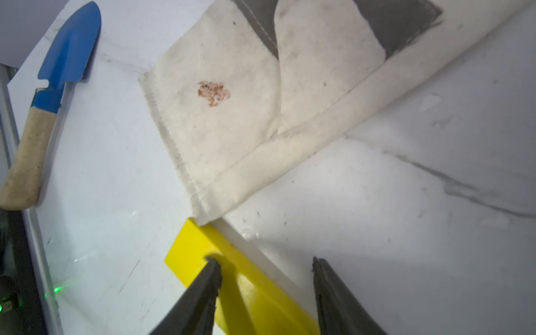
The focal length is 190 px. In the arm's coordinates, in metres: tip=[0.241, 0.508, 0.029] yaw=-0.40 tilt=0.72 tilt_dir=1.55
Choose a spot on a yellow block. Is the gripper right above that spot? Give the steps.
Yellow block: pixel (255, 308)
Where the gripper would land: (272, 265)
Offset right in the picture ~ -0.005 m
Offset up in the picture ~ -0.015 m
Picture right, in the arm's axes = (cos(yaw), sin(yaw)) = (cos(-0.40), sin(-0.40)) = (0.921, -0.389)
Picture up, in the arm's axes = (-sin(yaw), cos(yaw)) = (0.389, 0.921)
Move = offset right * picture right + offset up * picture up = -0.005 * (0.921, -0.389) + (-0.015) * (0.389, 0.921) = (-0.010, -0.012) m
New position = tip + move = (0.241, 0.508) + (-0.010, -0.012) = (0.231, 0.496) m
Length of the move = sqrt((-0.010)**2 + (-0.012)**2) = 0.016 m
Lined up (within 0.02 m)? 0.016 < 0.02, so yes
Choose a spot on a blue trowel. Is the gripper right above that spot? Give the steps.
Blue trowel: pixel (66, 60)
Where the gripper would land: (272, 265)
Offset right in the picture ~ -0.217 m
Offset up in the picture ~ 0.167 m
Picture right, in the arm's axes = (cos(yaw), sin(yaw)) = (cos(-0.40), sin(-0.40)) = (0.921, -0.389)
Picture up, in the arm's axes = (-sin(yaw), cos(yaw)) = (0.389, 0.921)
Move = offset right * picture right + offset up * picture up = -0.217 * (0.921, -0.389) + 0.167 * (0.389, 0.921) = (-0.135, 0.238) m
New position = tip + move = (0.241, 0.508) + (-0.135, 0.238) = (0.106, 0.746) m
Length of the move = sqrt((-0.135)**2 + 0.238**2) = 0.274 m
Lined up (within 0.02 m)? 0.274 >= 0.02, so no
